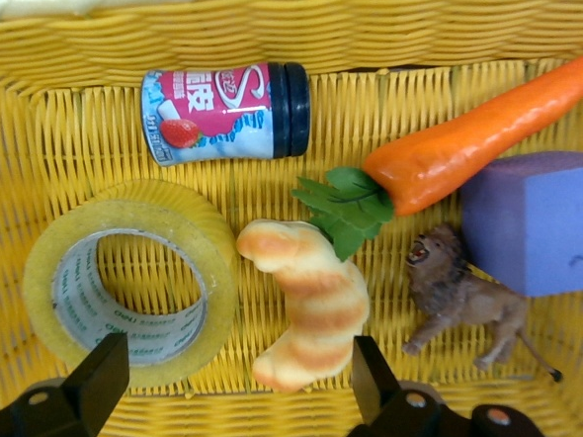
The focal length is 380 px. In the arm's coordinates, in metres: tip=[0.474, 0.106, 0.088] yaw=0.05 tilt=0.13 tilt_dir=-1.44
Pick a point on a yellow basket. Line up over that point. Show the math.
Yellow basket: at (47, 65)
Spot straight below the gripper: (249, 263)
Gap right in the image ≈ -0.098 m
Gap up in the image ≈ 0.120 m
Image right, in the arm's axes = (cos(yaw), sin(yaw)) = (cos(0.05), sin(0.05)) = (0.999, 0.050)
Image up, in the arm's axes = (-sin(yaw), cos(yaw)) = (-0.050, 0.999)
Move = gap right · image right + gap up · image up = -0.098 · (0.999, 0.050) + 0.120 · (-0.050, 0.999) = (-0.104, 0.115) m
New position = tip + move = (0.474, 0.106) + (-0.104, 0.115) = (0.370, 0.221) m
Length of the move = √((-0.104)² + 0.115²) = 0.155 m
Lined up to begin with (within 0.02 m)? 0.155 ≥ 0.02, so no
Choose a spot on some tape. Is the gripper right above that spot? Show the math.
Tape: at (72, 309)
Spot straight below the gripper: (249, 263)
Gap right in the image ≈ -0.098 m
Gap up in the image ≈ -0.010 m
Image right, in the arm's axes = (cos(yaw), sin(yaw)) = (cos(0.05), sin(0.05)) = (0.999, 0.050)
Image up, in the arm's axes = (-sin(yaw), cos(yaw)) = (-0.050, 0.999)
Move = gap right · image right + gap up · image up = -0.098 · (0.999, 0.050) + (-0.010) · (-0.050, 0.999) = (-0.097, -0.015) m
New position = tip + move = (0.474, 0.106) + (-0.097, -0.015) = (0.377, 0.091) m
Length of the move = √((-0.097)² + (-0.015)²) = 0.098 m
Lined up (within 0.02 m)? 0.098 ≥ 0.02, so no
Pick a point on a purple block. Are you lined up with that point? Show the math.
Purple block: at (522, 203)
Spot straight below the gripper: (249, 263)
Gap right in the image ≈ 0.134 m
Gap up in the image ≈ 0.053 m
Image right, in the arm's axes = (cos(yaw), sin(yaw)) = (cos(0.05), sin(0.05)) = (0.999, 0.050)
Image up, in the arm's axes = (-sin(yaw), cos(yaw)) = (-0.050, 0.999)
Move = gap right · image right + gap up · image up = 0.134 · (0.999, 0.050) + 0.053 · (-0.050, 0.999) = (0.131, 0.060) m
New position = tip + move = (0.474, 0.106) + (0.131, 0.060) = (0.605, 0.166) m
Length of the move = √(0.131² + 0.060²) = 0.144 m
Lined up (within 0.02 m)? 0.144 ≥ 0.02, so no
